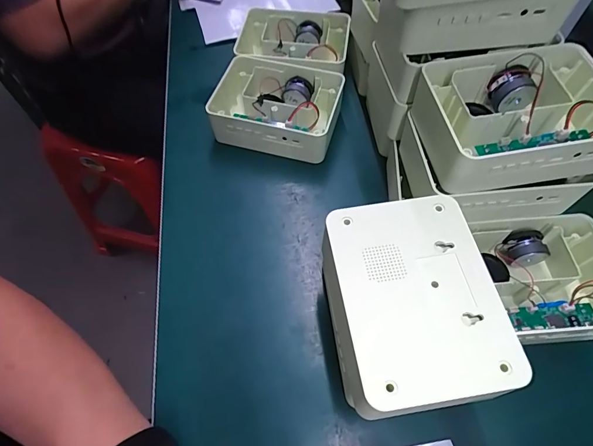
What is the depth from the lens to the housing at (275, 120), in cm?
46.7
